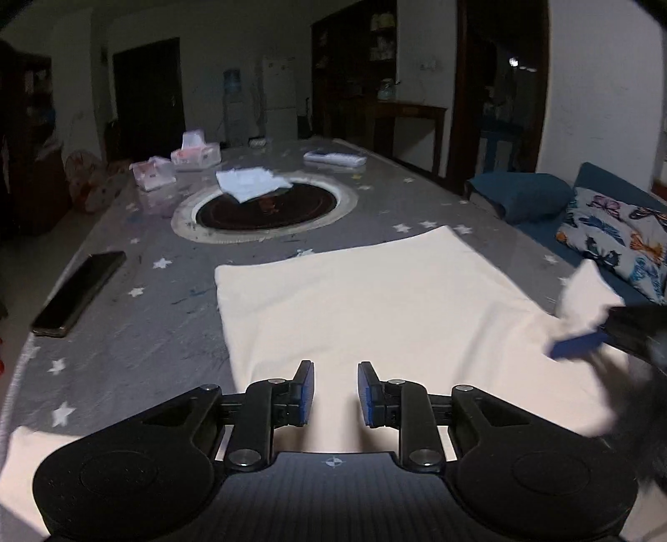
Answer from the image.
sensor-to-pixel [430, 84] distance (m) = 2.17
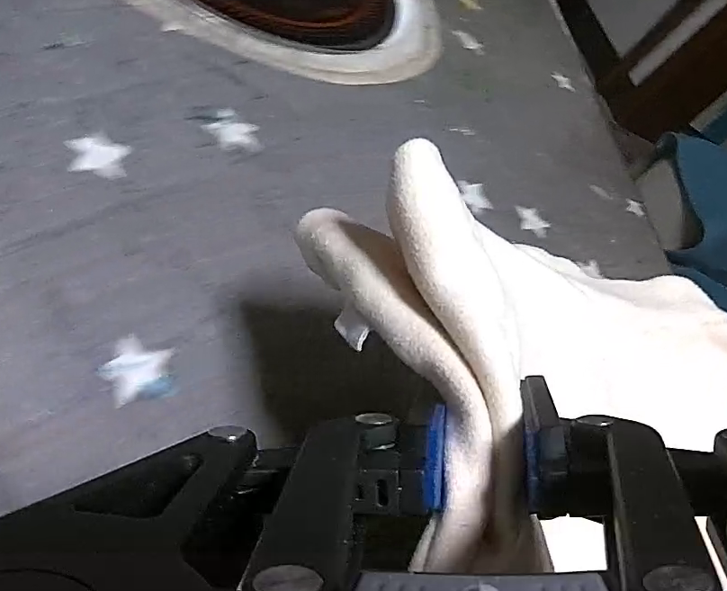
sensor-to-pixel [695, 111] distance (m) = 2.42
